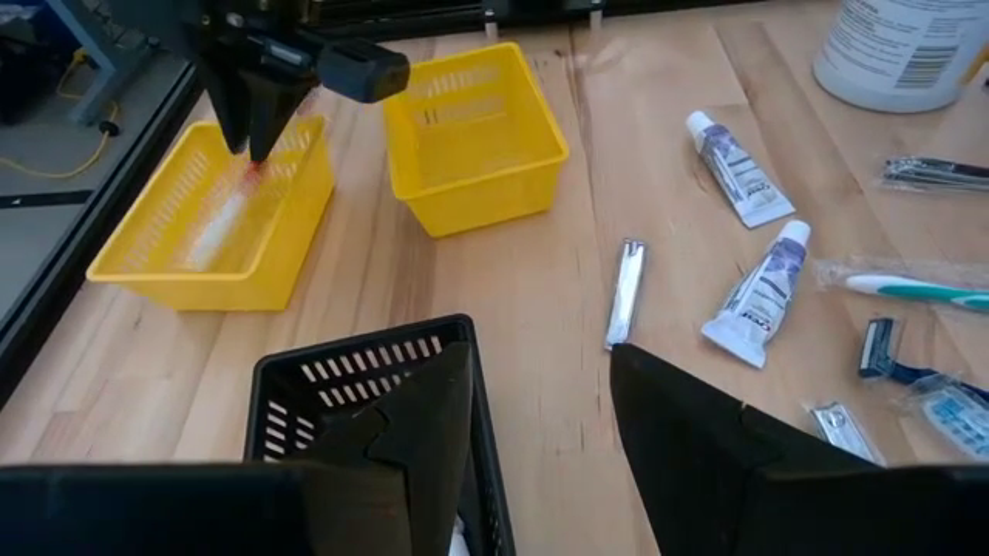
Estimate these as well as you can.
Input: How far ahead of the fingertips, along the gripper's axis, is the small white toothpaste tube at pixel (761, 203)? Roughly is fine.
Output: approximately 239 mm
Input: Am I, at my fingertips, closer than 500 mm to the teal toothbrush?
Output: yes
Input: left or right to line up w/ the small white toothpaste tube at pixel (761, 203)?
Output: right
